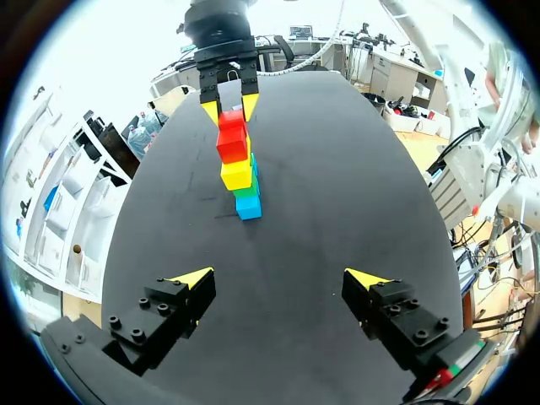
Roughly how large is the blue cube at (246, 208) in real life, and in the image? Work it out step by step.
Physical size ≈ 3.4 cm
Edge pixels: (236, 209), (260, 207)
Size in the image = √((260 − 236)² + (209 − 207)²) = 24 px
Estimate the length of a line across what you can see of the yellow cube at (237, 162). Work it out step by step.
Physical size ≈ 3.3 cm
Edge pixels: (222, 164), (250, 162)
Size in the image = √((250 − 222)² + (164 − 162)²) = 28 px
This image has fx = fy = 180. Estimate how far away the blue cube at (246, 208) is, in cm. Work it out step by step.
Depth = focal length × physical size ÷ size in the image = 180 × 3.4 ÷ 24 = 25.5 cm
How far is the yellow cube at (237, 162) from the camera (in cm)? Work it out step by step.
Depth = focal length × physical size ÷ size in the image = 180 × 3.3 ÷ 28 = 21.2 cm
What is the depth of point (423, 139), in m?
1.423
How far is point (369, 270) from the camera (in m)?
0.203
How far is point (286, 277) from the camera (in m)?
0.214
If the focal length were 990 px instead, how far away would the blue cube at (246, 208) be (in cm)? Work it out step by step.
Depth = focal length × physical size ÷ size in the image = 990 × 3.4 ÷ 24 = 140.2 cm
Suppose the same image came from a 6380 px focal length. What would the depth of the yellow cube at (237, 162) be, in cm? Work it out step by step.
Depth = focal length × physical size ÷ size in the image = 6380 × 3.3 ÷ 28 = 751.9 cm
